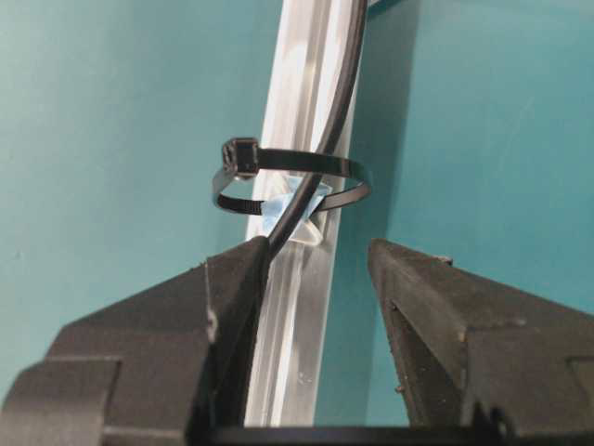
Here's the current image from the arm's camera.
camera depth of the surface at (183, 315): 9 centimetres
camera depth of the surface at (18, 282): 21 centimetres
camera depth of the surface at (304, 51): 22 centimetres
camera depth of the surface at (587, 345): 8 centimetres
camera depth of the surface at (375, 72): 24 centimetres
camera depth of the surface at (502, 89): 24 centimetres
